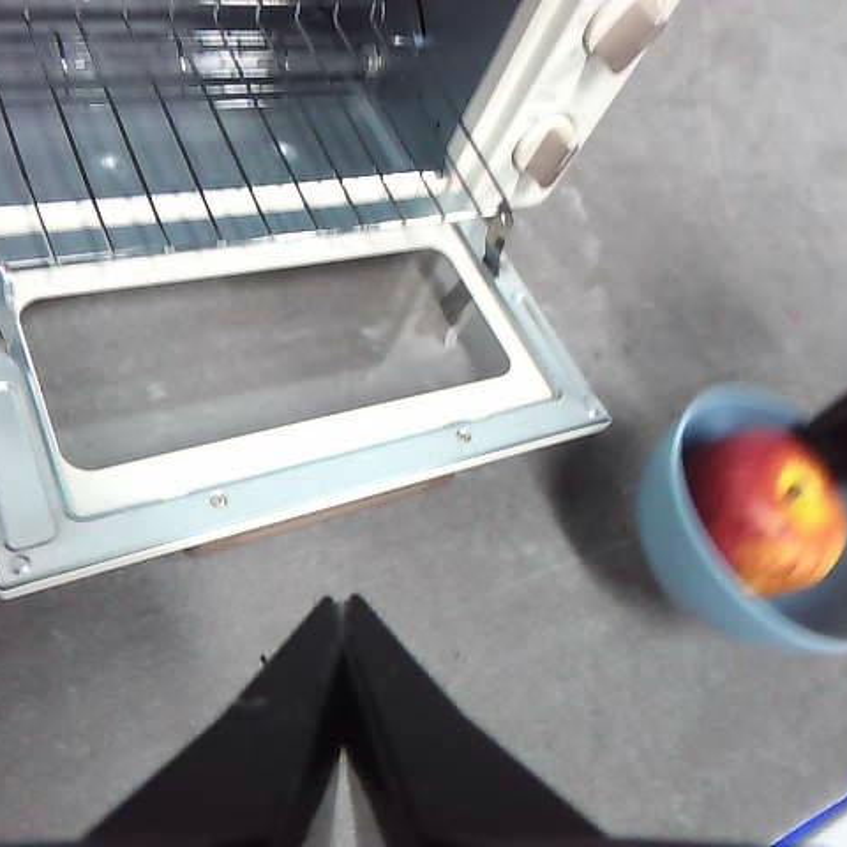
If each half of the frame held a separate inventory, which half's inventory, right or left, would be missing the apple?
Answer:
Left.
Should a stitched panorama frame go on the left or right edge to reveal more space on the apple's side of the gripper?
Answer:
Right.
